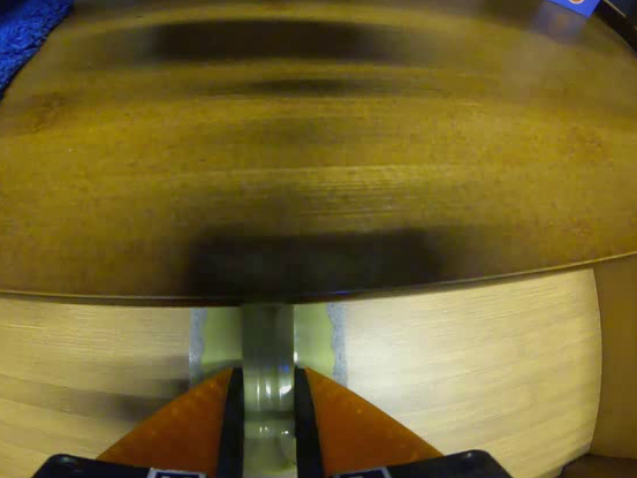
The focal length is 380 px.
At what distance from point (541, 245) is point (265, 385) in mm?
111

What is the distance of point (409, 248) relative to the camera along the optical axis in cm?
8.6

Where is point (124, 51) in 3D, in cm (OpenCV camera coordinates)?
(-6.4, -7.4, 10.1)

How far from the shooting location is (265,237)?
0.083 meters

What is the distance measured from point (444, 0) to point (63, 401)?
310 millimetres

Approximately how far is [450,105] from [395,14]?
57 mm

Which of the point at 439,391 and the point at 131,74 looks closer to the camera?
the point at 131,74

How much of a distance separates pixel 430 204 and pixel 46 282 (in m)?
0.096

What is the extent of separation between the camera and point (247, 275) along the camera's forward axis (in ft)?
0.261

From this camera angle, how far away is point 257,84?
99 millimetres

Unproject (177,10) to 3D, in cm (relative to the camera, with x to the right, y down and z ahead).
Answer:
(-5.1, -10.0, 11.1)

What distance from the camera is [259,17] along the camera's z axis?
0.368ft

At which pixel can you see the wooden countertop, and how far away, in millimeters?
(332, 162), 92 millimeters

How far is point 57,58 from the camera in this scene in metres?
0.098

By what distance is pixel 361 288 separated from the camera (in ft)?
0.267

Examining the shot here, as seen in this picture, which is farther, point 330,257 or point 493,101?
point 493,101

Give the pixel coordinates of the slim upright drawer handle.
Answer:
[268, 341]

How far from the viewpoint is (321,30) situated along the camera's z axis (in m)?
0.112

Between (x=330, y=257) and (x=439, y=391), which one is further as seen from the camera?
(x=439, y=391)
